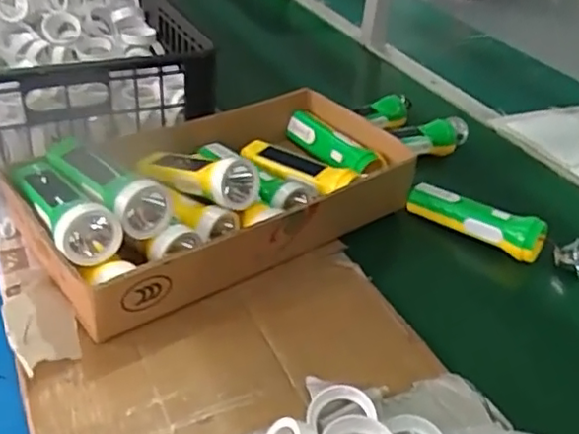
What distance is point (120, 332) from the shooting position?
0.557m

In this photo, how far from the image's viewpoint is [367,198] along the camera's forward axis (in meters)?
0.701

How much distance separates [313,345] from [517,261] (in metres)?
0.300

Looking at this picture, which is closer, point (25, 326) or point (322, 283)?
point (25, 326)

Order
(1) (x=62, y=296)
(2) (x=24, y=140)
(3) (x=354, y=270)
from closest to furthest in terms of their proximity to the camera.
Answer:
1. (1) (x=62, y=296)
2. (3) (x=354, y=270)
3. (2) (x=24, y=140)

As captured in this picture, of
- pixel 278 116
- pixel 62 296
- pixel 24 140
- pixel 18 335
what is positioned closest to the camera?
pixel 18 335

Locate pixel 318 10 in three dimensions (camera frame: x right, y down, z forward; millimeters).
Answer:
(72, -518, 1535)

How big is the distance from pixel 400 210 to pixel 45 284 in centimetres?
41.0

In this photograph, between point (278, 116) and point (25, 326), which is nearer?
point (25, 326)

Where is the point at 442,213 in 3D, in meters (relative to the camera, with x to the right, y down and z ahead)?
(0.187, -0.004, 0.743)

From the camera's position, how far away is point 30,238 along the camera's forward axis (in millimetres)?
651

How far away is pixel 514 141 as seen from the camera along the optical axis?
97.2 centimetres

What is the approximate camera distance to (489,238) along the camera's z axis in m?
0.711

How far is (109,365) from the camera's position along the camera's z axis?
0.532 m

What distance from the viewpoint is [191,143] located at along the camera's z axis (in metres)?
0.793

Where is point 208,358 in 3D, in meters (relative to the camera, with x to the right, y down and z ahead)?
(-0.071, 0.124, 0.542)

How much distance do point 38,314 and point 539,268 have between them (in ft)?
1.774

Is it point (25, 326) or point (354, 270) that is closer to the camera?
point (25, 326)

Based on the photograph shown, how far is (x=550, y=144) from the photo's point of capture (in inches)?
37.63

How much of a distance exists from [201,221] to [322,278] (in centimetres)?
13.5

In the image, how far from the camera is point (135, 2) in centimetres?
107.9

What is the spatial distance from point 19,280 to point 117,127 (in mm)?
256

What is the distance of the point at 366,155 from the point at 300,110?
0.138 meters
